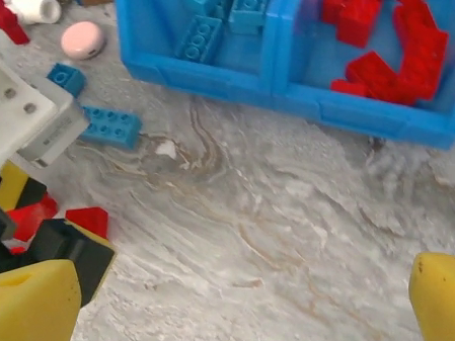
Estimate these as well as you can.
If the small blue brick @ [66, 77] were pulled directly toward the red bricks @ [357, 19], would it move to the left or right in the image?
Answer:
right
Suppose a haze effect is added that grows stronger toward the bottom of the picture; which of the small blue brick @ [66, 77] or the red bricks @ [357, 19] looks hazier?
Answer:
the small blue brick
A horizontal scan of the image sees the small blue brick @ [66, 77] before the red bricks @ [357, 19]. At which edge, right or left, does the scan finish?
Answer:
right
